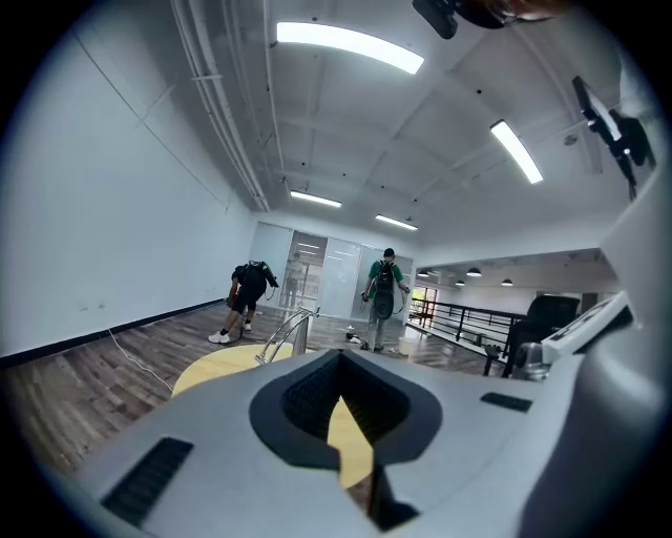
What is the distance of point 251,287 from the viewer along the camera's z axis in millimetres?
2115

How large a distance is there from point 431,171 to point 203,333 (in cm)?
536.3

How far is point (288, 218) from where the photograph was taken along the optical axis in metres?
4.735

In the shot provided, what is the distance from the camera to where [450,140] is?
212.5cm

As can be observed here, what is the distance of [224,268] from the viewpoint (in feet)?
11.398

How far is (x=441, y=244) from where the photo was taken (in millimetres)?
4530

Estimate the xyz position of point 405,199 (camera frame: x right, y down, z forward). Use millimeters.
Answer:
(2007, -2148, 4344)

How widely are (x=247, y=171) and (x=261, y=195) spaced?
0.898 meters

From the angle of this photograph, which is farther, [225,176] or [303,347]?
[225,176]

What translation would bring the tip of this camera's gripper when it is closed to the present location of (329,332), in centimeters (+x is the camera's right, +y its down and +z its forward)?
(-22.6, 129.7, 317.5)

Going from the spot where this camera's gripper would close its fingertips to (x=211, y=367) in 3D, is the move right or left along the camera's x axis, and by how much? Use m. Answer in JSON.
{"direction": "left", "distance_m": 0.419}

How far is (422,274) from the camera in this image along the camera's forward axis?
19.125ft

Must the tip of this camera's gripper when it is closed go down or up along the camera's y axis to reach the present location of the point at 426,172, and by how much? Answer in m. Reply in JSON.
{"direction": "up", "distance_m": 2.381}

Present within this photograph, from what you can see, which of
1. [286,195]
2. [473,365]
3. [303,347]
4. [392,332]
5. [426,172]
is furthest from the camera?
[286,195]

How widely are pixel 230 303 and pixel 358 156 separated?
392.0cm

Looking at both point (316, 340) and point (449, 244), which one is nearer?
point (316, 340)

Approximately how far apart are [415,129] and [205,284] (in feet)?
16.912

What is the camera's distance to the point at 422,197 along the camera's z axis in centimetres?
401.0

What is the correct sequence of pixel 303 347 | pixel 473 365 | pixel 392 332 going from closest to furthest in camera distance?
pixel 303 347 < pixel 473 365 < pixel 392 332

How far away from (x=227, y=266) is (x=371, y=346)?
389.7 cm

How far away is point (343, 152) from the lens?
3.185 metres

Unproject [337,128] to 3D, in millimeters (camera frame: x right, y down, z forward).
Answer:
(-32, -2709, 2434)

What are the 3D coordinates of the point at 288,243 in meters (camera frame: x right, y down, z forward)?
(-1.569, -0.830, 4.704)

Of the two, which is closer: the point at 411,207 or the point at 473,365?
the point at 473,365

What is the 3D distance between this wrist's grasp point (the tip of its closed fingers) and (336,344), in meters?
2.870

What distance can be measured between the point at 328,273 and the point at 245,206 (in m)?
3.164

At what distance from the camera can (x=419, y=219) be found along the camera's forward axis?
201.19 inches
